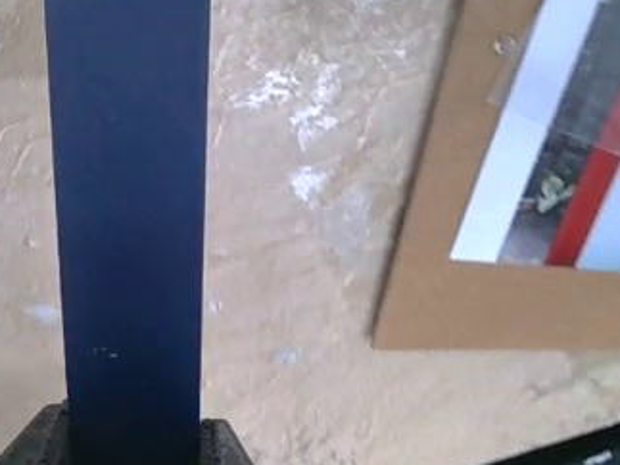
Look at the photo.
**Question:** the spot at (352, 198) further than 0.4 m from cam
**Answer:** no

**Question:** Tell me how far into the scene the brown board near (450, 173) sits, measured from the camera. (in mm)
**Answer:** about 221 mm

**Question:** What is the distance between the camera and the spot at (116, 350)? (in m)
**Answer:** about 0.117 m

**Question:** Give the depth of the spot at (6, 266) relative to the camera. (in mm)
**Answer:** about 199 mm

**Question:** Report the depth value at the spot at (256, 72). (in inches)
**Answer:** about 7.7 in

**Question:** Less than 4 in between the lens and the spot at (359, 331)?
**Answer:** no

